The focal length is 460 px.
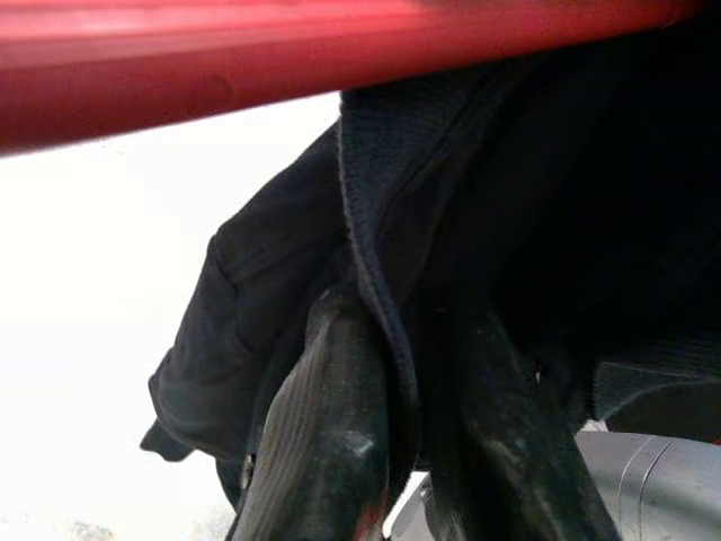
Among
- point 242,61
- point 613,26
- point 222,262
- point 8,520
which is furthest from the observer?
point 8,520

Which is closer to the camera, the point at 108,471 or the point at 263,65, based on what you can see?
the point at 263,65

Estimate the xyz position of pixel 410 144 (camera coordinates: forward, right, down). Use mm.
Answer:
(70, 7, -19)

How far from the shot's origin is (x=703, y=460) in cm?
27.1

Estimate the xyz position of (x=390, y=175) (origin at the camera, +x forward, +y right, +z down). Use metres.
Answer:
(0.069, 0.004, -0.014)

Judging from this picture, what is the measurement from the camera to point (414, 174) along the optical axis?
0.245 ft

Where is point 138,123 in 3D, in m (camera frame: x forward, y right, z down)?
(0.055, -0.028, -0.018)

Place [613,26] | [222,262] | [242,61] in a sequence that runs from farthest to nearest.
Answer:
[222,262], [613,26], [242,61]

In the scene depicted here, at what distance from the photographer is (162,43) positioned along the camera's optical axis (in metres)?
0.051

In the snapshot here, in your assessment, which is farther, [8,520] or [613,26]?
[8,520]

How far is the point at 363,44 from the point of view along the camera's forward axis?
59 mm

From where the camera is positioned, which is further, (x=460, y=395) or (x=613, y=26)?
(x=613, y=26)

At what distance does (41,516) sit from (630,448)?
0.619 metres

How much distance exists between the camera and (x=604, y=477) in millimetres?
299

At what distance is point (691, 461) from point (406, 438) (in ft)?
0.977

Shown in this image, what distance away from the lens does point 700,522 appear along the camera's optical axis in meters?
0.251

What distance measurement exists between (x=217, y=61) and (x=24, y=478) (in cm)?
67.2

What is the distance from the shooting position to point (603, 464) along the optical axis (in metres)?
0.303

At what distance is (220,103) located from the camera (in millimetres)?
58

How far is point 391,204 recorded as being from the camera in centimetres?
7.5

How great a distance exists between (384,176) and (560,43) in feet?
0.129

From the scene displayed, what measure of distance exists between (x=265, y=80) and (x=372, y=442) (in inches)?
1.87
